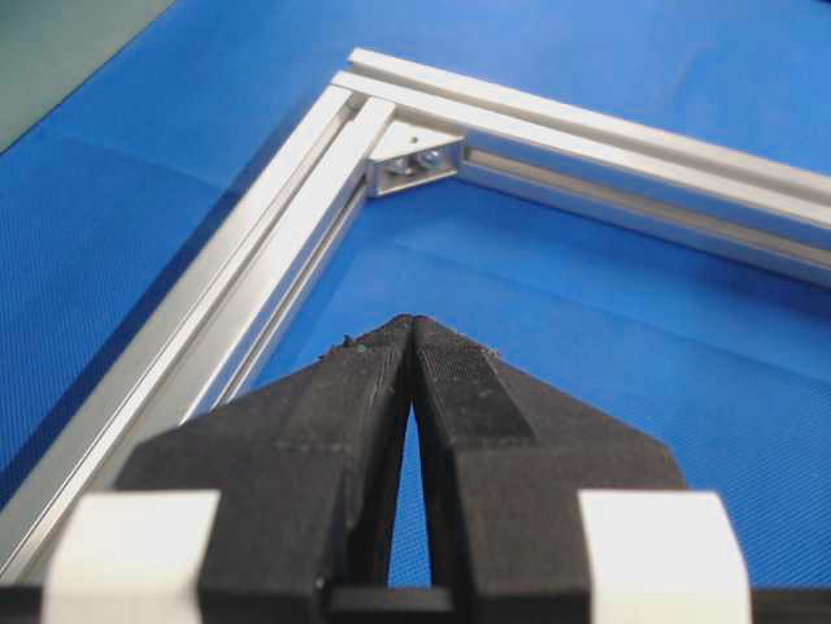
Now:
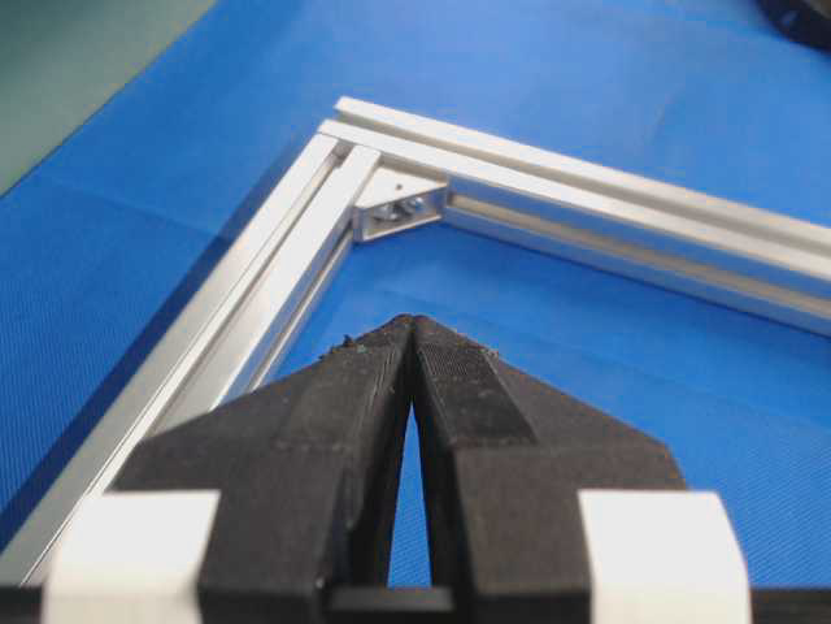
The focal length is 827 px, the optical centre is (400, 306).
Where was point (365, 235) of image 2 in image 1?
[379, 190]
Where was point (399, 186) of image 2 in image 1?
[414, 139]
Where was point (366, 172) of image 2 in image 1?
[381, 125]
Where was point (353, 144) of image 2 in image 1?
[368, 96]
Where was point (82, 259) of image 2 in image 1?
[88, 214]
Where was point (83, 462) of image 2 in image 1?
[87, 419]
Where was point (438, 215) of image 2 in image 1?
[454, 169]
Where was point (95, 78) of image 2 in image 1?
[102, 29]
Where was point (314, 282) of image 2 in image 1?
[326, 239]
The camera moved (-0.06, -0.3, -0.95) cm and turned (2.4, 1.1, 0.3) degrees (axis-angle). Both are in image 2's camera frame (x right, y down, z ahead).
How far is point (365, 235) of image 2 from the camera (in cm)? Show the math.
In image 1: (379, 190)
Lens distortion: small
Corrected for the turn = (379, 190) rotated by (-2.4, -1.1, -0.3) degrees = (363, 225)
Parallax in y = 225 - 235 = -10 px
Pixels from centre = 225 - 306 = -81 px
Depth = (focal length * move down - pixels from centre * move ahead) / parallax = (827 * (-0.3) - (-81) * (-0.95)) / (-10) = (-248.1 - 76.95) / (-10) = -325.05 / (-10) = 32.5 cm
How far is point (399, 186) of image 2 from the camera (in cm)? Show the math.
In image 1: (414, 139)
Lens distortion: small
Corrected for the turn = (414, 139) rotated by (-2.4, -1.1, -0.3) degrees = (397, 175)
Parallax in y = 175 - 186 = -11 px
Pixels from centre = 175 - 306 = -131 px
Depth = (focal length * move down - pixels from centre * move ahead) / parallax = (827 * (-0.3) - (-131) * (-0.95)) / (-11) = (-248.1 - 124.45) / (-11) = -372.55 / (-11) = 33.9 cm
